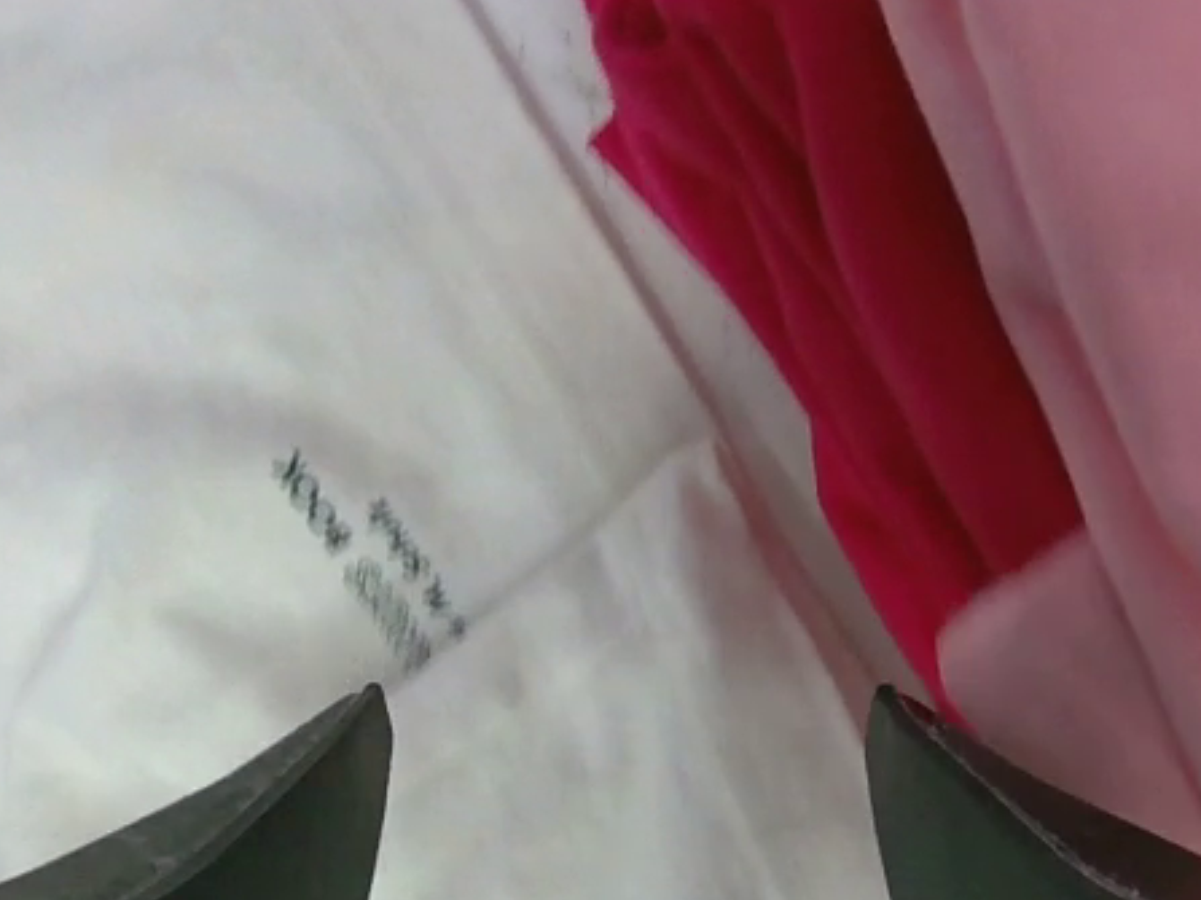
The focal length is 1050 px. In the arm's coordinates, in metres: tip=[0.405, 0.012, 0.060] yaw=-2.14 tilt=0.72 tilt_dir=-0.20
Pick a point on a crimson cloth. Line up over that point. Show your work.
Crimson cloth: pixel (767, 127)
Spot straight below the gripper: (707, 635)
Error right in the image ≈ 0.020 m
Error up in the image ≈ 0.077 m
Image right, in the arm's axes = (cos(yaw), sin(yaw)) = (cos(-2.14), sin(-2.14)) = (-0.539, -0.842)
Image up, in the arm's axes = (-sin(yaw), cos(yaw)) = (0.842, -0.539)
Move = error right * image right + error up * image up = 0.020 * (-0.539, -0.842) + 0.077 * (0.842, -0.539) = (0.054, -0.058) m
New position = tip + move = (0.405, 0.012) + (0.054, -0.058) = (0.459, -0.046) m
Distance to move = sqrt(0.054^2 + (-0.058)^2) = 0.079 m
Lined up to begin with (within 0.02 m)? 0.079 >= 0.02, so no
